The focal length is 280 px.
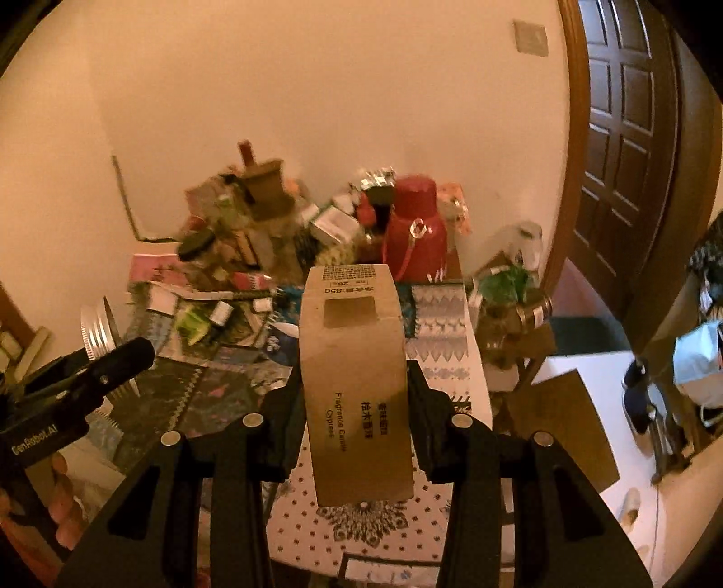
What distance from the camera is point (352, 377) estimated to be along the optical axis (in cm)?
9.9

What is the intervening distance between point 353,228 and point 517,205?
454mm

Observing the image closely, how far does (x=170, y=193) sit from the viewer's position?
0.756 metres

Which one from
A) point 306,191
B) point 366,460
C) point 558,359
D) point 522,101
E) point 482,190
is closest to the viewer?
point 366,460

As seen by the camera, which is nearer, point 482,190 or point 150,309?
point 150,309

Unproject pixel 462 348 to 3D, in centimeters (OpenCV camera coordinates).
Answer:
(15.4, 7.0, 37.4)

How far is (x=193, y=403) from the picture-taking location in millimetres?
369

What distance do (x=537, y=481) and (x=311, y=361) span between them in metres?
0.085

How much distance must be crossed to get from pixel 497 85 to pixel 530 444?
0.704 meters

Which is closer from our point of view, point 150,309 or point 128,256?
point 150,309

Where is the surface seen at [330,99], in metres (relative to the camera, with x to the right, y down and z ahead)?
(-0.059, -0.472, 0.532)

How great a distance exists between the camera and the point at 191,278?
506 mm

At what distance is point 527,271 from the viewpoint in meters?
0.586

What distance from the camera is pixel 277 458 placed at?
2.51 inches

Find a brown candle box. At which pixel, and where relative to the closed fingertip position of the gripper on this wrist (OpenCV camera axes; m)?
[357,362], offset (0.000, -0.013, -0.030)

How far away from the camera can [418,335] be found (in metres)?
0.406

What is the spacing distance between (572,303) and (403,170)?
128.7 cm

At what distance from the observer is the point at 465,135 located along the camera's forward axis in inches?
21.24
